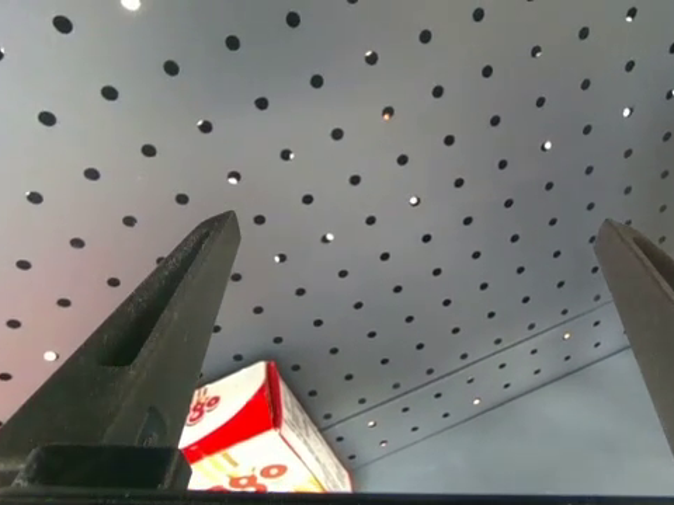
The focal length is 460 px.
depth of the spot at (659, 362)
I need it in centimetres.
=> approximately 8.9 cm
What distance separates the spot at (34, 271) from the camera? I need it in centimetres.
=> approximately 20.7 cm
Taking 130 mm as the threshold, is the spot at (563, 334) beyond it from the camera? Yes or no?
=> yes
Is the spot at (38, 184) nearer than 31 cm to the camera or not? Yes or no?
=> yes
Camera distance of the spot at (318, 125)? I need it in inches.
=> approximately 8.0 in
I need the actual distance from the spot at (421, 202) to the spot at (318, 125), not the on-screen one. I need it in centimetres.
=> approximately 6.7 cm
